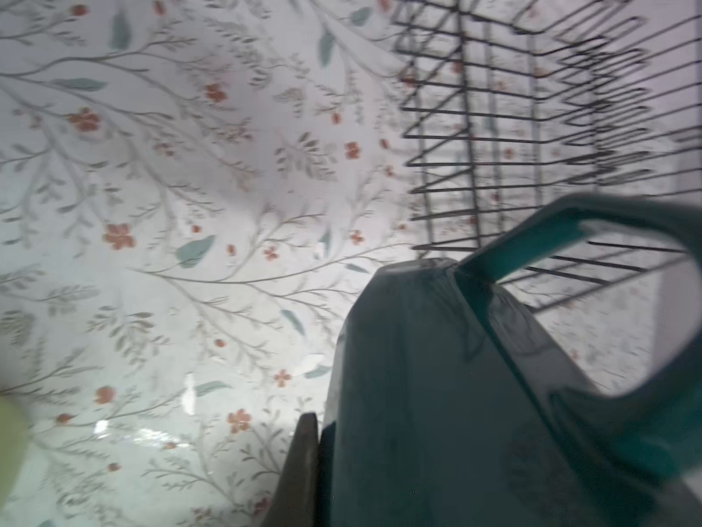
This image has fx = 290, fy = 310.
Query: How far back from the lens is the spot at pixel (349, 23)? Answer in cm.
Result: 28.5 cm.
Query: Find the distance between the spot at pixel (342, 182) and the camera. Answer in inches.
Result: 11.2 in.
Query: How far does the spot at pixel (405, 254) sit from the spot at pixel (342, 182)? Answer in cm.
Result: 10.0 cm.
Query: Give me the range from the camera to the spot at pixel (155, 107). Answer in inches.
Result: 8.2 in.
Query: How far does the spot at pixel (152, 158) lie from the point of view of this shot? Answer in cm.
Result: 20.8 cm.
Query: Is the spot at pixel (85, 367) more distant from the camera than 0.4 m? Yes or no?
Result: No.
